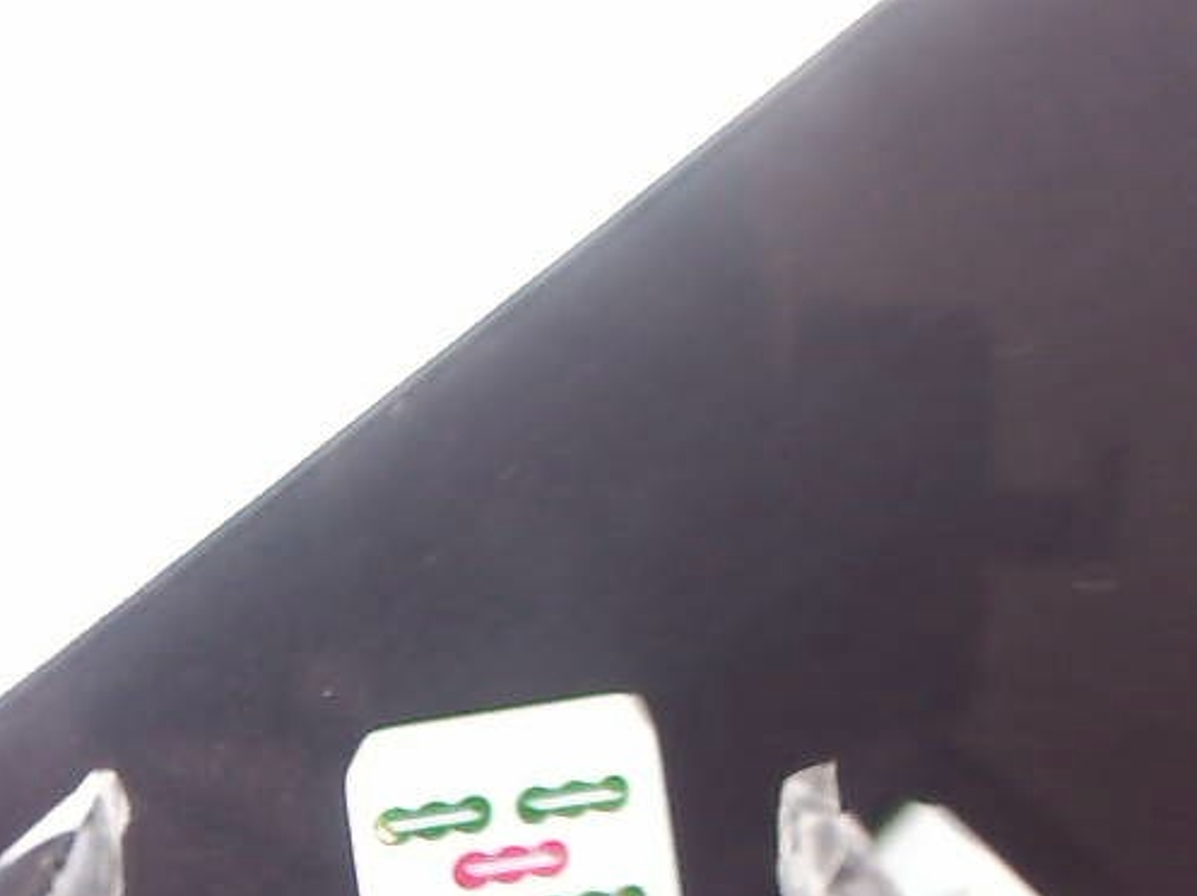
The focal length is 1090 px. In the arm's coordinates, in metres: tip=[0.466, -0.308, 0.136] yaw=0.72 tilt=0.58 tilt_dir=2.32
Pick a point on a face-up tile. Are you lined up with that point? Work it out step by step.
Face-up tile: pixel (516, 868)
Going straight down, the gripper lands at: (502, 671)
Error right in the image ≈ 0.004 m
Error up in the image ≈ -0.025 m
Image right, in the arm's axes = (cos(yaw), sin(yaw)) = (cos(0.72), sin(0.72)) = (0.752, 0.659)
Image up, in the arm's axes = (-sin(yaw), cos(yaw)) = (-0.659, 0.752)
Move = error right · image right + error up · image up = 0.004 · (0.752, 0.659) + (-0.025) · (-0.659, 0.752) = (0.019, -0.016) m
Goal = tip + move = (0.466, -0.308) + (0.019, -0.016) = (0.485, -0.324) m
Length of the move = √(0.019² + (-0.016)²) = 0.025 m
Lined up (within 0.02 m)? 0.025 ≥ 0.02, so no
